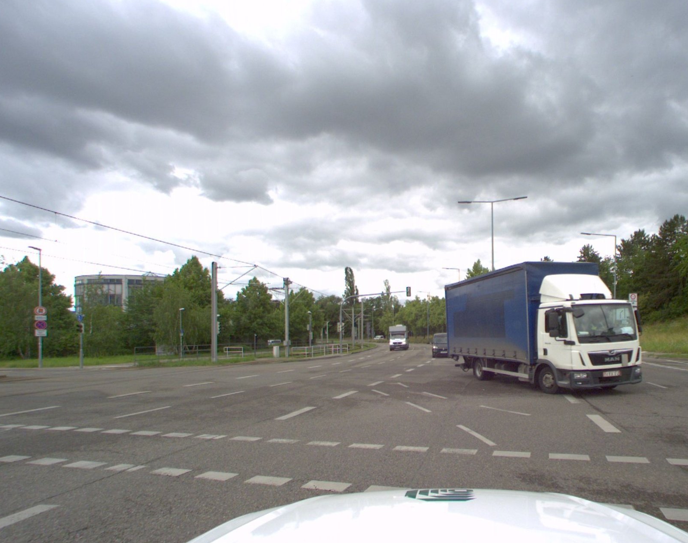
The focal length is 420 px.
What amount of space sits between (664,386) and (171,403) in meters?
13.7

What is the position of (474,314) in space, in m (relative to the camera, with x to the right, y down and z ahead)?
(4.67, 1.47, 14.15)

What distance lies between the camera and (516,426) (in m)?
6.47

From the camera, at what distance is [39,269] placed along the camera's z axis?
195 feet

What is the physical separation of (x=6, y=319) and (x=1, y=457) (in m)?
47.4

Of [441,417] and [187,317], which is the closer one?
[441,417]

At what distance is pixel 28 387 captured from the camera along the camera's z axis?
19754 mm

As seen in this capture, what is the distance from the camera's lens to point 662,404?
748cm

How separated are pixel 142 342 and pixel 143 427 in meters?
51.4

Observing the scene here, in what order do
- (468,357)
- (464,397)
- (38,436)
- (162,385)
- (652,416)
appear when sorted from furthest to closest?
(162,385), (468,357), (464,397), (38,436), (652,416)

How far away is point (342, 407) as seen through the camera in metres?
9.73

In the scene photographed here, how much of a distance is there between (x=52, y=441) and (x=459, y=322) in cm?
1212

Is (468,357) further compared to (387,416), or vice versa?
(468,357)

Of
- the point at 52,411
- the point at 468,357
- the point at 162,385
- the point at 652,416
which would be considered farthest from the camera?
the point at 162,385

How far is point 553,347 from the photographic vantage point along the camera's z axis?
980 centimetres

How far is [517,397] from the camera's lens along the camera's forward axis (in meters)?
9.50

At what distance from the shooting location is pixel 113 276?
75198mm

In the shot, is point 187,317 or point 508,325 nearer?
point 508,325

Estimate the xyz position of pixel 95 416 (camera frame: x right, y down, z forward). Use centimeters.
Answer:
(-537, 326, 1037)

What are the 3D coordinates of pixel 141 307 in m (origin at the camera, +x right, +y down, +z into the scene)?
(-24.10, 4.90, 58.40)

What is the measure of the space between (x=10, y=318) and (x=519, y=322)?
49978mm

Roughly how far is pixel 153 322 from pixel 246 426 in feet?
171

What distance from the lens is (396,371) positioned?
20.1 m
